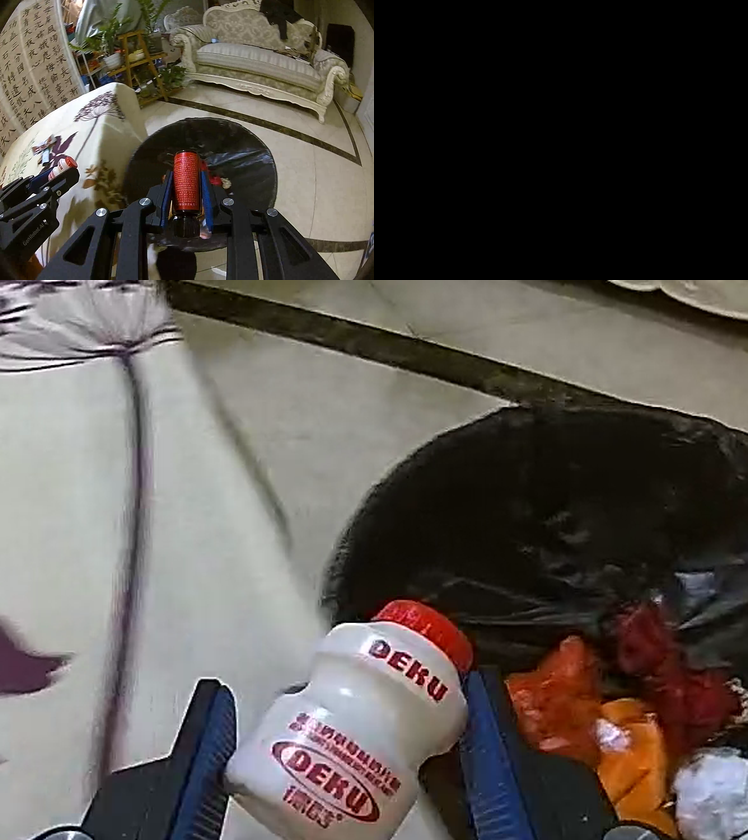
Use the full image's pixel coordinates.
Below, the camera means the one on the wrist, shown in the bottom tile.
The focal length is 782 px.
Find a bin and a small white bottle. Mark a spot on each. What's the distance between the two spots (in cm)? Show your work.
Bin: pixel (591, 507), depth ≈ 38.3 cm
Small white bottle: pixel (346, 746), depth ≈ 10.1 cm
Gap in the image plane ≈ 12.9 cm
Depth gap = 38.3 - 10.1 = 28.2 cm
Distance = √(gap in the image plane² + depth gap²) = √(12.9² + 28.2²) = 31.0 cm
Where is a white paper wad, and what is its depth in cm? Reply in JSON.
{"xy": [716, 795], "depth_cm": 27.6}
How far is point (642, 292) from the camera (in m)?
1.511
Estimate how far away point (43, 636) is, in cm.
16.4
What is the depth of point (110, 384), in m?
0.225
